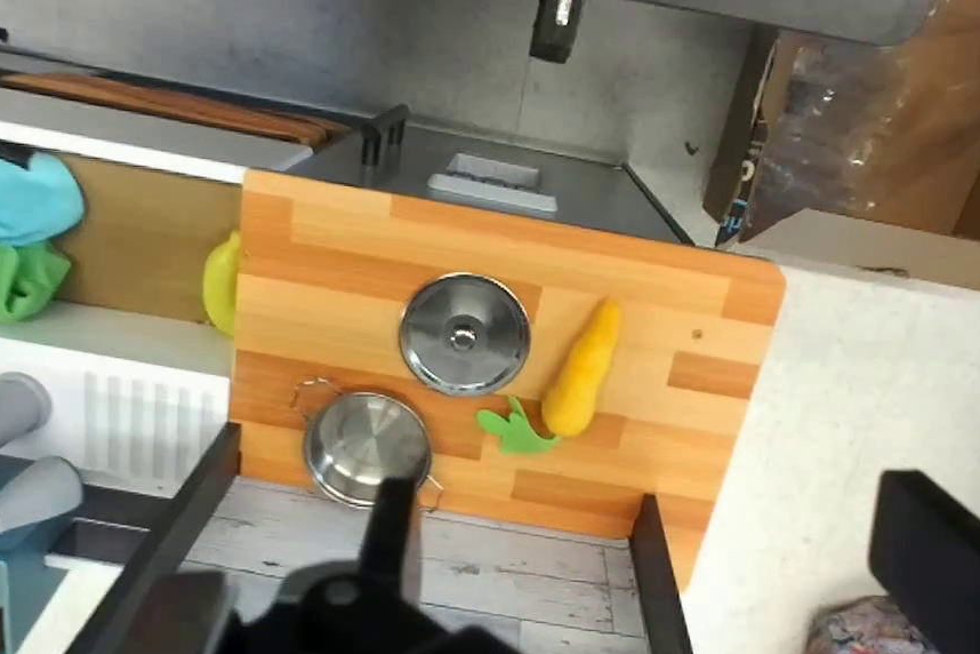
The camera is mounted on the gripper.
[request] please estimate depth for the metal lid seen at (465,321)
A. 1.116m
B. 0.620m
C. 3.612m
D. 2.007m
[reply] B
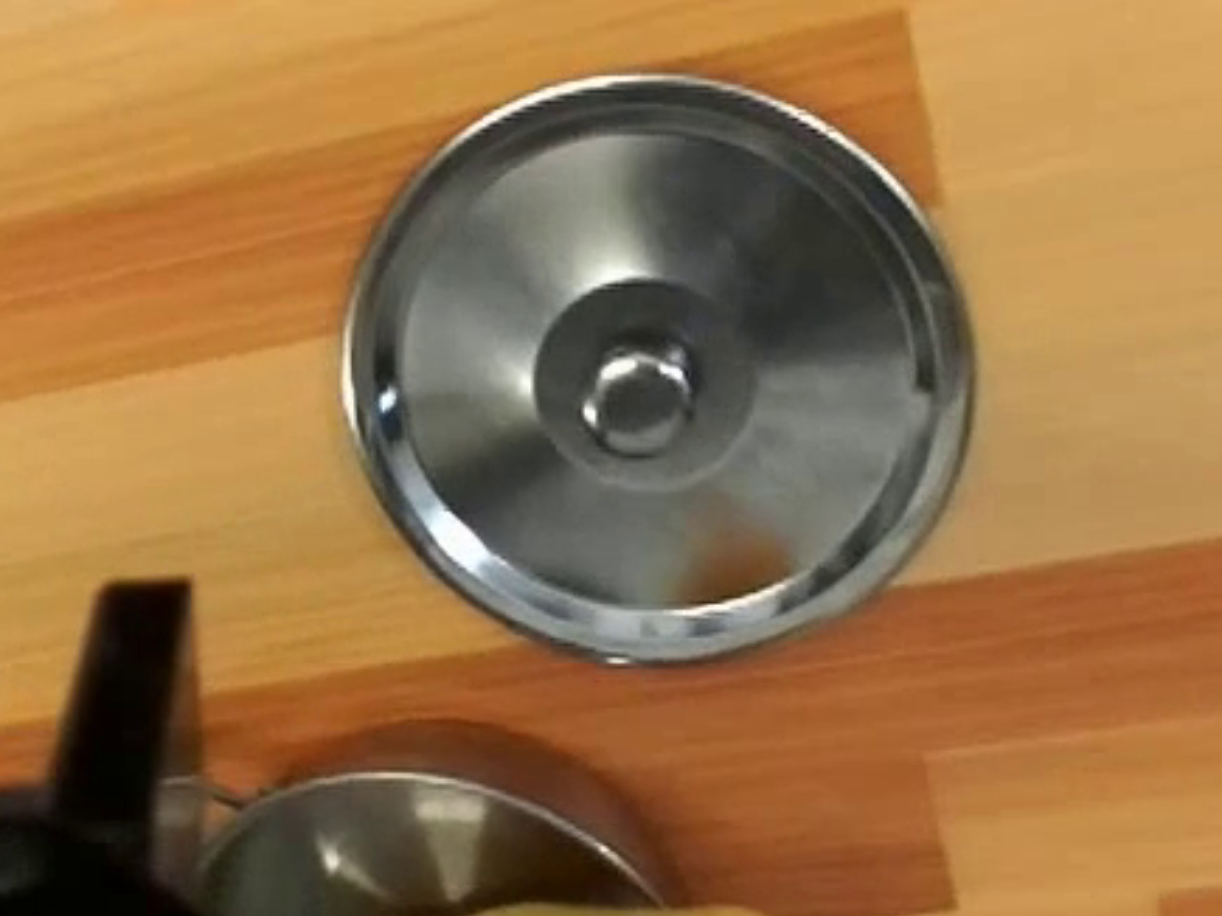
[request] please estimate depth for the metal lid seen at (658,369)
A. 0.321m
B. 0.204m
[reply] A
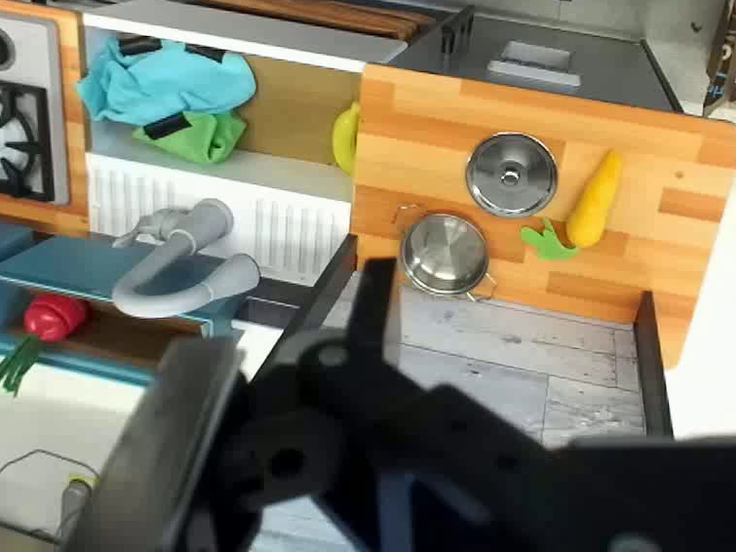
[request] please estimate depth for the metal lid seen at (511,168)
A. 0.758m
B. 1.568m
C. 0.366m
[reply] A
